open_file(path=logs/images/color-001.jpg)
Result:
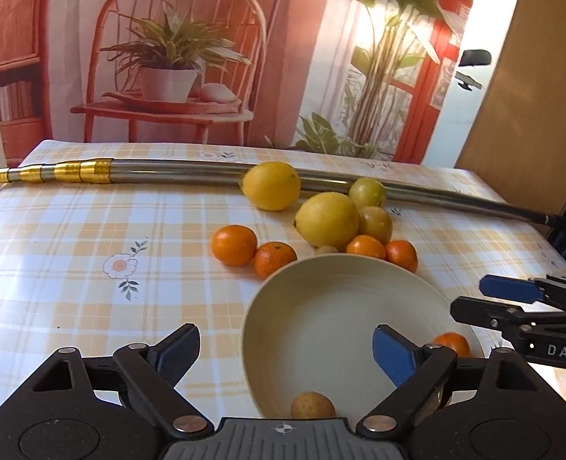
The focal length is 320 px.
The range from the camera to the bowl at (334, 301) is 26 cm.
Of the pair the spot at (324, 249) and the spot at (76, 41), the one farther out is the spot at (76, 41).
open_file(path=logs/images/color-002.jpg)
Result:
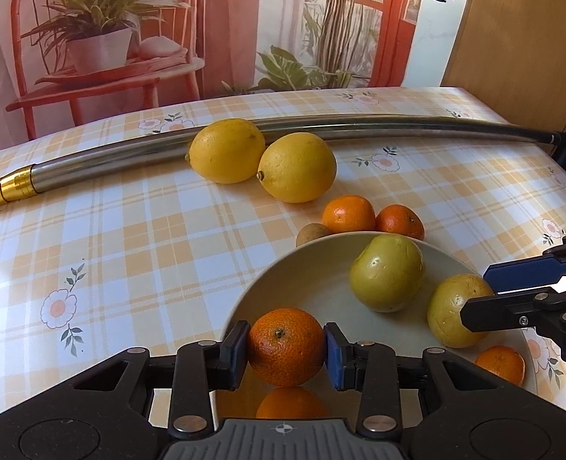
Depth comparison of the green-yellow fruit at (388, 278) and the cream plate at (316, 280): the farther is the cream plate.
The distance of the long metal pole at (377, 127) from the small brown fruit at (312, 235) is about 19 cm.
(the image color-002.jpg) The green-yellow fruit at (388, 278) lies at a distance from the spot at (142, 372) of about 14 cm.
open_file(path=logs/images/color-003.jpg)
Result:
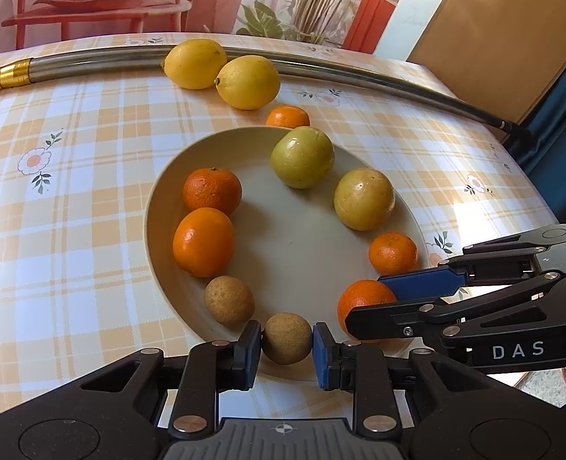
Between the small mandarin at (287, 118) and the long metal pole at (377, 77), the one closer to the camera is the small mandarin.
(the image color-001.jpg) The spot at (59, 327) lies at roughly 19 cm from the camera.
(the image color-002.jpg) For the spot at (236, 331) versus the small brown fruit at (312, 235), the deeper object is the small brown fruit at (312, 235).
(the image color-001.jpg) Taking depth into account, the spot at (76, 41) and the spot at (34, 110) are 22 cm apart.
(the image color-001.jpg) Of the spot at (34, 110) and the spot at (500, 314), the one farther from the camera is the spot at (34, 110).
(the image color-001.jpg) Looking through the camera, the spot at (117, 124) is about 71 cm away.
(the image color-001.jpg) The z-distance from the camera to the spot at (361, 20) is 63 cm.
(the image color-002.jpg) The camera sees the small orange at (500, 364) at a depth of 15 cm.
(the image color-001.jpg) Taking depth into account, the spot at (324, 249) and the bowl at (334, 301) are 5 cm apart.
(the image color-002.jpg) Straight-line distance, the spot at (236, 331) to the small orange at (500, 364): 15 cm.
